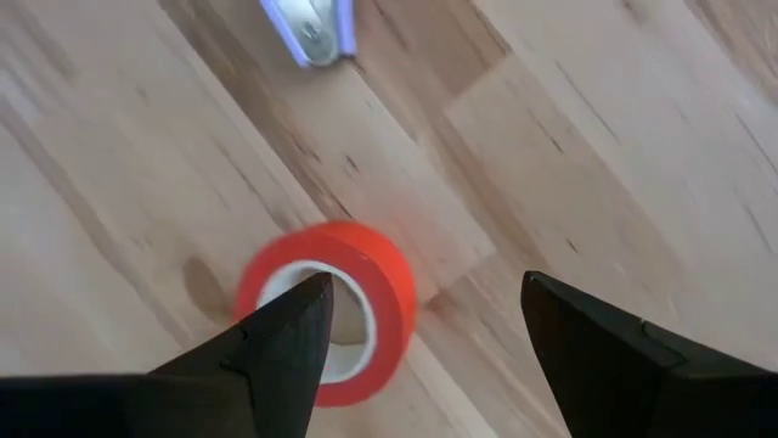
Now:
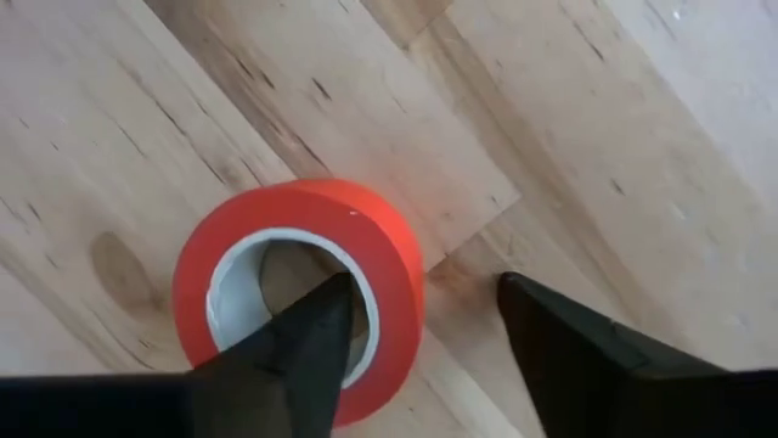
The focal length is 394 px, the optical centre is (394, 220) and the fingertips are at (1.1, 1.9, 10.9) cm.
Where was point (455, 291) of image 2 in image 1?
[447, 318]
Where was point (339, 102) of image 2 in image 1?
[364, 173]
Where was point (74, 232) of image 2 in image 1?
[173, 256]
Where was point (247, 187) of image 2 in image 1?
[296, 231]
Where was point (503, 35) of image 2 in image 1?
[485, 129]
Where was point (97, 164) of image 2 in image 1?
[195, 209]
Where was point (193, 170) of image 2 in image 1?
[259, 217]
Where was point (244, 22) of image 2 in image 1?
[301, 116]
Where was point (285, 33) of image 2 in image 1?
[329, 124]
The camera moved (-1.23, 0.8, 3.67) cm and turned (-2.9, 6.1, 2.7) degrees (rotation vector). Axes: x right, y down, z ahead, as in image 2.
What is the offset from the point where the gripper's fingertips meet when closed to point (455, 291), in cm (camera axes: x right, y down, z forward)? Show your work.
In image 1: (447, 318)
Lens distortion: small
Corrected for the turn = (447, 318) rotated by (2.9, -6.1, -2.7) degrees = (408, 295)
Shift in x = 408 - 455 = -47 px
Pixels from centre = 408 - 394 = 14 px
Depth = (focal length * move right - pixels from centre * move ahead) / shift = (394 * (-1.23) - 14 * 3.67) / (-47) = (-484.62 - 51.38) / (-47) = -536 / (-47) = 11.4 cm
Right of the camera = (x - centre x) * depth / focal length = (455 - 394) * 11.4 / 394 = 1.8 cm
Down from the camera = (y - centre y) * depth / focal length = (291 - 220) * 11.4 / 394 = 2.1 cm
Offset = (right, down, depth) - fingertips = (1.8, 2.1, 11.4) - (1.1, 1.9, 10.9) = (0.7, 0.2, 0.5) cm
Would the fingertips close on that exact spot? yes
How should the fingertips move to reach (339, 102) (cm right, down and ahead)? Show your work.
In image 1: (364, 173)
Lens distortion: small
Corrected for the turn = (364, 173) rotated by (2.9, -6.1, -2.7) degrees = (318, 154)
Shift in y = 154 - 102 = 52 px
Pixels from centre = 154 - 220 = -66 px
Depth = (focal length * move down - pixels from centre * move ahead) / shift = (394 * 0.8 - (-66) * 3.67) / 52 = (315.2 - (-242.22)) / 52 = 557.42 / 52 = 10.7 cm
Right of the camera = (x - centre x) * depth / focal length = (339 - 394) * 10.7 / 394 = -1.5 cm
Down from the camera = (y - centre y) * depth / focal length = (102 - 220) * 10.7 / 394 = -3.2 cm
Offset = (right, down, depth) - fingertips = (-1.5, -3.2, 10.7) - (1.1, 1.9, 10.9) = (-2.6, -5.1, -0.2) cm
Would the fingertips close on that exact spot? no
